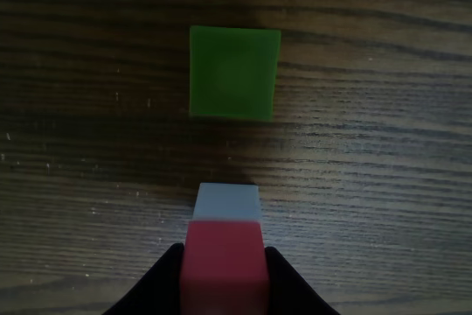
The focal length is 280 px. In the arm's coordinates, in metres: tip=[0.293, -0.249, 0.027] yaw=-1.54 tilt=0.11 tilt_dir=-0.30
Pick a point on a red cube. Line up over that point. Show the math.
Red cube: at (221, 273)
Spot straight below the gripper: (223, 206)
Error right in the image ≈ 0.001 m
Error up in the image ≈ 0.012 m, ignoring height (the point only appears below the landing spot because of the viewpoint)
Image right, in the arm's axes = (cos(yaw), sin(yaw)) = (cos(-1.54), sin(-1.54)) = (0.031, -1.000)
Image up, in the arm's axes = (-sin(yaw), cos(yaw)) = (1.000, 0.031)
Move = error right × image right + error up × image up = 0.001 × (0.031, -1.000) + 0.012 × (1.000, 0.031) = (0.012, -0.001) m
Target = tip + move = (0.293, -0.249) + (0.012, -0.001) = (0.305, -0.250) m
Distance to move = √(0.012² + (-0.001)²) = 0.012 m
Lined up already (within 0.02 m)? 0.012 < 0.02, so yes
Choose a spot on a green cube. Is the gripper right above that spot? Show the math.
Green cube: at (233, 72)
Spot straight below the gripper: (223, 206)
Error right in the image ≈ 0.004 m
Error up in the image ≈ 0.062 m
Image right, in the arm's axes = (cos(yaw), sin(yaw)) = (cos(-1.54), sin(-1.54)) = (0.031, -1.000)
Image up, in the arm's axes = (-sin(yaw), cos(yaw)) = (1.000, 0.031)
Move = error right × image right + error up × image up = 0.004 × (0.031, -1.000) + 0.062 × (1.000, 0.031) = (0.062, -0.002) m
Target = tip + move = (0.293, -0.249) + (0.062, -0.002) = (0.355, -0.251) m
Distance to move = √(0.062² + (-0.002)²) = 0.062 m
Lined up (within 0.02 m)? 0.062 ≥ 0.02, so no
